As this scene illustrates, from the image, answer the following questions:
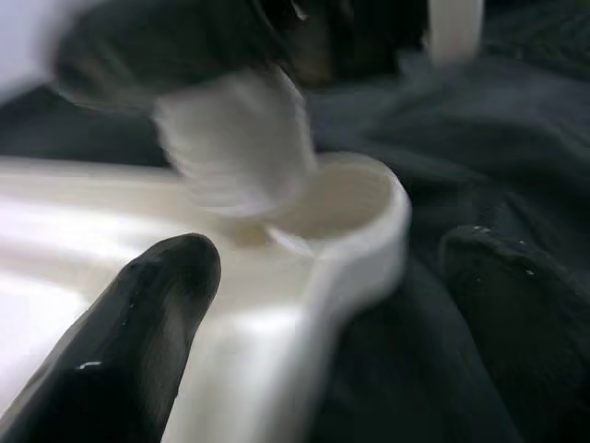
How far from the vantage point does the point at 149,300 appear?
6.5 centimetres

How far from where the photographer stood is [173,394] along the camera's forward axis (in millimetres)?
75

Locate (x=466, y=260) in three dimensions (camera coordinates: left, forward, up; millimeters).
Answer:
(-40, 89, -10)

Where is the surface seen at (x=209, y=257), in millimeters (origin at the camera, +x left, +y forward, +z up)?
(22, 97, -10)

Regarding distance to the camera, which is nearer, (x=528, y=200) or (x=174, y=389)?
(x=174, y=389)

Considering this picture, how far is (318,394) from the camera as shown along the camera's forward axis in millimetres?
140

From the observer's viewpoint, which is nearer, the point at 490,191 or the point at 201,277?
the point at 201,277

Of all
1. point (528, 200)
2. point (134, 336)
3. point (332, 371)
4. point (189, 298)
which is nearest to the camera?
point (134, 336)

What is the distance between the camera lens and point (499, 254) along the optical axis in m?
0.08

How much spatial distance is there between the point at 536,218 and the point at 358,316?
0.11 meters

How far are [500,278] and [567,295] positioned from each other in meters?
0.01

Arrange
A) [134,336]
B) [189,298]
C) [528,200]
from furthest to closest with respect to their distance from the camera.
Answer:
[528,200] → [189,298] → [134,336]

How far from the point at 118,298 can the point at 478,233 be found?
0.08 m

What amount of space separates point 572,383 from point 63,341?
8.1cm

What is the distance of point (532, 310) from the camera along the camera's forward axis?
69 mm

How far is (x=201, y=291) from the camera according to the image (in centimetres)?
9.0

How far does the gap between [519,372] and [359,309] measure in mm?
93

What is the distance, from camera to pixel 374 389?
140 millimetres

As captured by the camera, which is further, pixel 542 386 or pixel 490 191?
pixel 490 191

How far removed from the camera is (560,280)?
0.07m

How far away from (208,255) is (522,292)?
70mm

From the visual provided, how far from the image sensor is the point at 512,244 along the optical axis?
0.08 meters

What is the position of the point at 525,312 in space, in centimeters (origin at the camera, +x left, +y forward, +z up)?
(-4.3, 7.1, -1.8)
